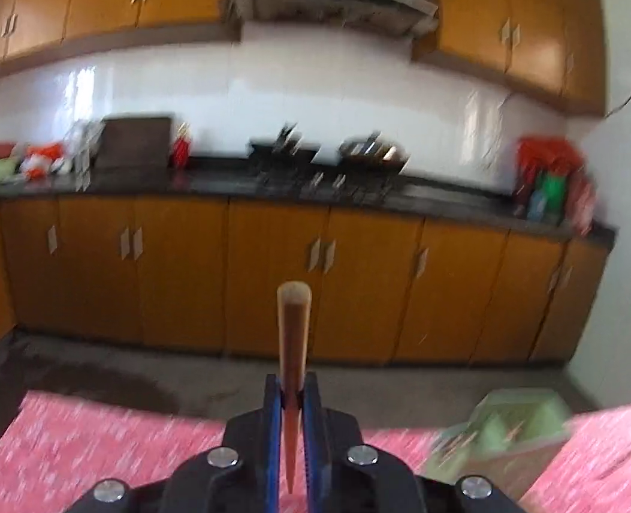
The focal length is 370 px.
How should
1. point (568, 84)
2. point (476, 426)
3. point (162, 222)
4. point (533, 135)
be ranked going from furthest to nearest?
point (533, 135) > point (568, 84) > point (162, 222) > point (476, 426)

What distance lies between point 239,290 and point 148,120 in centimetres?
106.9

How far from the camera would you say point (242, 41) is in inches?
66.97

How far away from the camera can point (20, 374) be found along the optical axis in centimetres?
121.9

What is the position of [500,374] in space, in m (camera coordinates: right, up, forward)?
(0.998, -0.596, 1.716)

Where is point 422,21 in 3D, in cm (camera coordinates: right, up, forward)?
(50.2, 108.5, 139.2)

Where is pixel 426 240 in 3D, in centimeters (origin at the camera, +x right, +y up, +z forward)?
(45.6, 7.2, 147.6)

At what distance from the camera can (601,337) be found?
5.074ft

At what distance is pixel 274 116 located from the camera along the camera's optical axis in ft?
6.023

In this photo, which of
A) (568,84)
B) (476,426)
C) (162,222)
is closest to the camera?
(476,426)

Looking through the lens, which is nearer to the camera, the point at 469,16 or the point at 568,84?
the point at 469,16

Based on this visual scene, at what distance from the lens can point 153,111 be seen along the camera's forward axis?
5.821 feet

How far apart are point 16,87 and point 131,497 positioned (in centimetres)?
268.8

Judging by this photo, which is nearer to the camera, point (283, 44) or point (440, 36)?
point (440, 36)

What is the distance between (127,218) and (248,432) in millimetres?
1481

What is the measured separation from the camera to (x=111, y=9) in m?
1.241

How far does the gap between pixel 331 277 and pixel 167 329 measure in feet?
2.490

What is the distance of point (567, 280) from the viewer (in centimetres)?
157.5

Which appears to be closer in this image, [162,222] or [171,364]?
[162,222]

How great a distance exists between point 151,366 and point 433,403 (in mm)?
1265

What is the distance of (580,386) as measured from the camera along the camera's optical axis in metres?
1.633

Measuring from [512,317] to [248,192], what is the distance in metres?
1.361

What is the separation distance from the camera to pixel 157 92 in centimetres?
174.4
